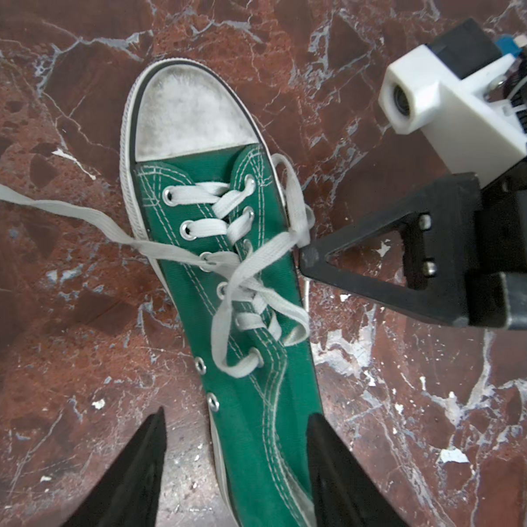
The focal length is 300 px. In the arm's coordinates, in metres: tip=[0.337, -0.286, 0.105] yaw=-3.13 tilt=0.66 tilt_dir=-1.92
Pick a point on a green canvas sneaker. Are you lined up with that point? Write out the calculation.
Green canvas sneaker: pixel (254, 411)
Where the gripper would land if lowered straight down: (202, 389)
Offset right in the picture ≈ 0.023 m
Offset up in the picture ≈ -0.008 m
Picture right, in the arm's axes = (cos(yaw), sin(yaw)) = (cos(-3.13), sin(-3.13)) = (-1.000, -0.012)
Picture up, in the arm's axes = (-sin(yaw), cos(yaw)) = (0.012, -1.000)
Move = offset right × picture right + offset up × picture up = 0.023 × (-1.000, -0.012) + (-0.008) × (0.012, -1.000) = (-0.023, 0.008) m
New position = tip + move = (0.337, -0.286) + (-0.023, 0.008) = (0.314, -0.278) m
Distance to move = √((-0.023)² + 0.008²) = 0.024 m
Lined up (within 0.02 m)? 0.024 ≥ 0.02, so no
